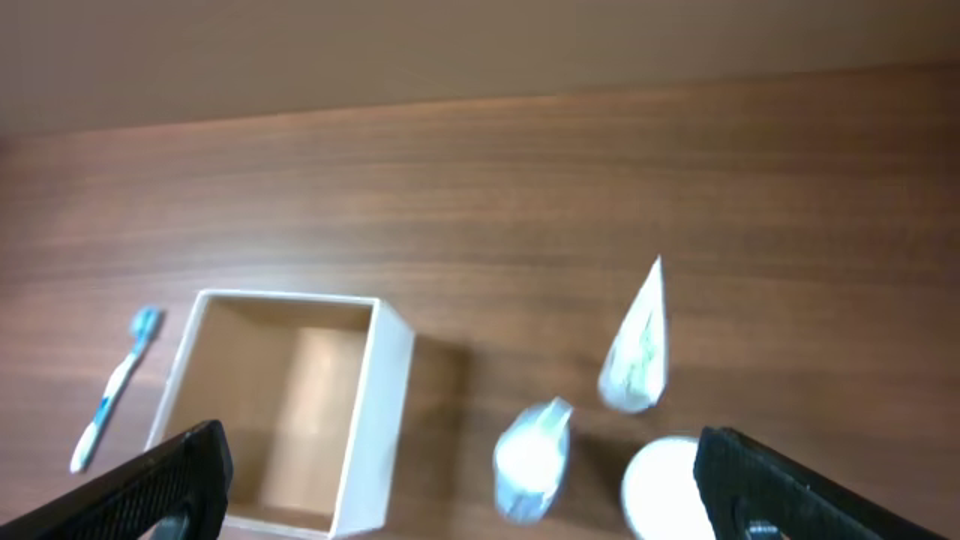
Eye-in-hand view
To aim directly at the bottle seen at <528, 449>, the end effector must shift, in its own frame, down.
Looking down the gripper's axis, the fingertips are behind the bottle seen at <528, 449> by 14.4cm.
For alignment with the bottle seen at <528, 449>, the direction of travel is right.
